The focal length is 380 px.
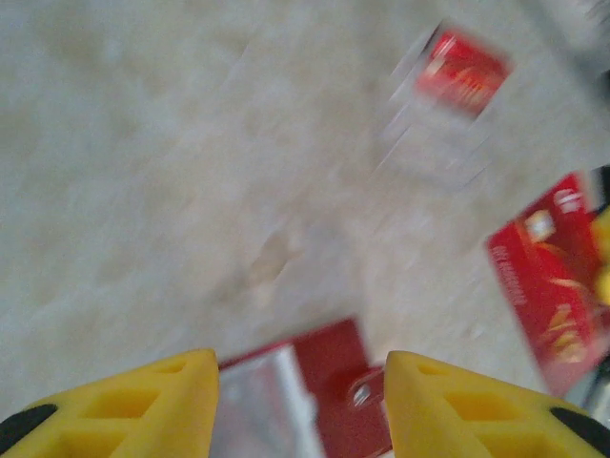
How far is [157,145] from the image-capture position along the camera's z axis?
11.16 inches

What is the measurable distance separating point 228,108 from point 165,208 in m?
0.105

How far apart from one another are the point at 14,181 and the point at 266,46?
237mm

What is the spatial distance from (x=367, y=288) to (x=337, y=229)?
0.187ft

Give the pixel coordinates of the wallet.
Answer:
(329, 377)

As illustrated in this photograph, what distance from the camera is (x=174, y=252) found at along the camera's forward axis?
268 mm

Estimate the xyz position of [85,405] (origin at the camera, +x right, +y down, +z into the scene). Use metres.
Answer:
(-0.037, 0.030, 0.064)

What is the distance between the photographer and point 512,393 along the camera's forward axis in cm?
6.8

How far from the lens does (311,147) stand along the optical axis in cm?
34.1

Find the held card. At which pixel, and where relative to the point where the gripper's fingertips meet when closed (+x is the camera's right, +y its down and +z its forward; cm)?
[548,286], offset (9.8, -1.3, 5.3)

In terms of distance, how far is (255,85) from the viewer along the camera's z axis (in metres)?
0.334

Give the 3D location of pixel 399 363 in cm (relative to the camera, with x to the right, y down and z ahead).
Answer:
(2.2, 2.9, 8.2)

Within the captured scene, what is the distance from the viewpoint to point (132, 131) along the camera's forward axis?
0.278 m

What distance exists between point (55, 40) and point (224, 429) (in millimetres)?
301

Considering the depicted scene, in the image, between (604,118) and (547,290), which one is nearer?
(547,290)

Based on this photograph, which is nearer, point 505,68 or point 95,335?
point 95,335

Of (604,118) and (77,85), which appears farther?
(604,118)

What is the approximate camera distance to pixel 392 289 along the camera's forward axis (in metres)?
0.335

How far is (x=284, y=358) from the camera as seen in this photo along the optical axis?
27.6cm
